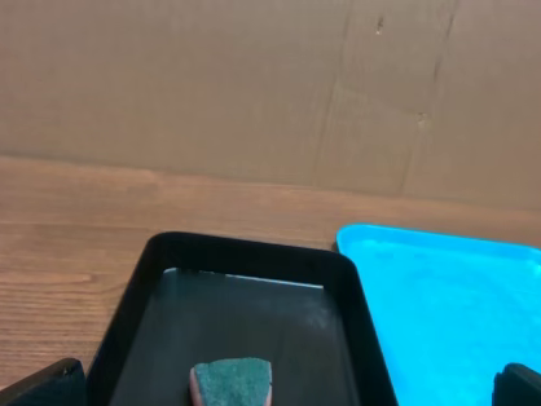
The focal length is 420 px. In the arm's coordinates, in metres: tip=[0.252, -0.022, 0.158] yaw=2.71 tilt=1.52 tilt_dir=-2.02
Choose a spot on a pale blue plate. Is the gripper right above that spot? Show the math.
Pale blue plate: at (484, 304)
Going straight down, the gripper lands: below the picture
Gap right in the picture ≈ 0.236 m
Gap up in the picture ≈ 0.281 m
Picture right, in the arm's axes = (cos(yaw), sin(yaw)) = (cos(2.71), sin(2.71)) = (-0.908, 0.418)
Picture up, in the arm's axes = (-sin(yaw), cos(yaw)) = (-0.418, -0.908)
Move = gap right × picture right + gap up × picture up = 0.236 × (-0.908, 0.418) + 0.281 × (-0.418, -0.908) = (-0.332, -0.157) m
Goal = tip + move = (0.252, -0.022) + (-0.332, -0.157) = (-0.080, -0.179) m
Distance to move = √((-0.332)² + (-0.157)²) = 0.367 m
Lined up (within 0.02 m)? 0.367 ≥ 0.02, so no
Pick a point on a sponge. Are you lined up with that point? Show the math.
Sponge: at (231, 383)
Going straight down, the gripper lands: below the picture
Gap right in the picture ≈ -0.012 m
Gap up in the picture ≈ 0.122 m
Picture right, in the arm's axes = (cos(yaw), sin(yaw)) = (cos(2.71), sin(2.71)) = (-0.908, 0.418)
Picture up, in the arm's axes = (-sin(yaw), cos(yaw)) = (-0.418, -0.908)
Move = gap right × picture right + gap up × picture up = -0.012 × (-0.908, 0.418) + 0.122 × (-0.418, -0.908) = (-0.040, -0.116) m
Goal = tip + move = (0.252, -0.022) + (-0.040, -0.116) = (0.212, -0.138) m
Distance to move = √((-0.040)² + (-0.116)²) = 0.123 m
Lined up (within 0.02 m)? 0.123 ≥ 0.02, so no
